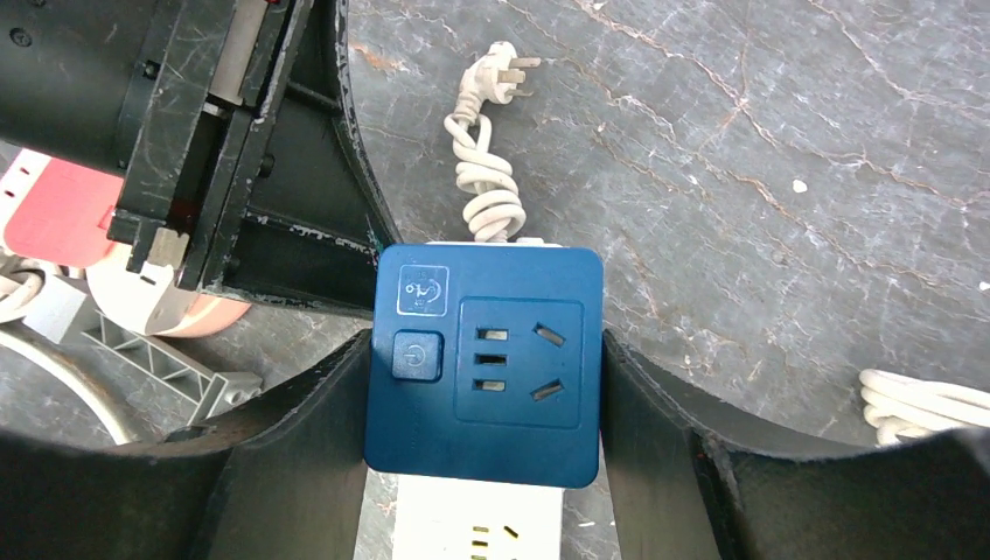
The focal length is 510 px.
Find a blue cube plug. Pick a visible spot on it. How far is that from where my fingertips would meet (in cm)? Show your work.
Where the fingertips would meet: pixel (487, 338), depth ≈ 15.0 cm
Blue cube plug: pixel (486, 338), depth ≈ 12.8 cm
Ahead = object depth − fingertip depth = 12.8 − 15.0 = -2.2 cm
Right of the fingertips ≈ 0.0 cm
Down from the fingertips ≈ -0.2 cm
Total distance = √(ahead² + right² + down²) = √((-2.2)² + 0.0² + (-0.2)²) = 2.2 cm
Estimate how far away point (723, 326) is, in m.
0.263
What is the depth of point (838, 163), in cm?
26.9
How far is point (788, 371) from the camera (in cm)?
25.5
